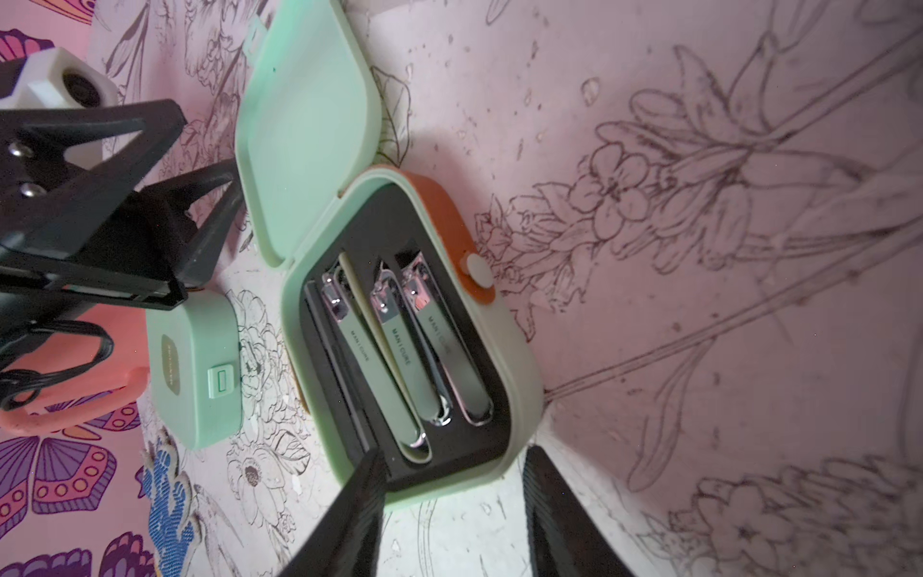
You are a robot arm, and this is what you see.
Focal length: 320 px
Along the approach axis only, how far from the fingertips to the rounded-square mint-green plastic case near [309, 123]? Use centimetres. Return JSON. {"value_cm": 11.4}
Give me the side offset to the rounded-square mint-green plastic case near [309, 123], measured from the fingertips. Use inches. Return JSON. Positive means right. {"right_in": -2.9}
